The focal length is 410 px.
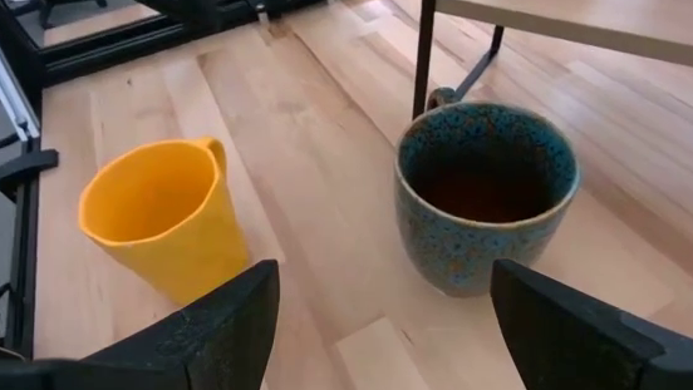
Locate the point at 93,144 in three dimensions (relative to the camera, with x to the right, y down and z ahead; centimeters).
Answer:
(-28.1, -5.6, 45.4)

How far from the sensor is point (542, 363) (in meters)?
0.08

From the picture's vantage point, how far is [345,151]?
40.7 centimetres

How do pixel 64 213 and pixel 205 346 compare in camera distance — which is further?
pixel 64 213

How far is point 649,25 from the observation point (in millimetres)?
237

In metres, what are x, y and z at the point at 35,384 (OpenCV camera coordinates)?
(-0.027, 0.016, 0.034)

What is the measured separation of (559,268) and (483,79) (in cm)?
25.0

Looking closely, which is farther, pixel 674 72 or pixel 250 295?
pixel 674 72

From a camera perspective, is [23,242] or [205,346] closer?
[205,346]

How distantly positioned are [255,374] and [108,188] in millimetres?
242

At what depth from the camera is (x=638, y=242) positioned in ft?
1.01

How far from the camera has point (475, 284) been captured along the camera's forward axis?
0.814 feet

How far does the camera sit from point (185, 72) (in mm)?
537

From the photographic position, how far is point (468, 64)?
0.48 meters

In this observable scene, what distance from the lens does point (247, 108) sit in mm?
469

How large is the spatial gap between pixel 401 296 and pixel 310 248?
0.08 metres

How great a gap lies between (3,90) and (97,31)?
175mm

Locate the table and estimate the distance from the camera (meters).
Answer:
[305,114], 0.452 meters
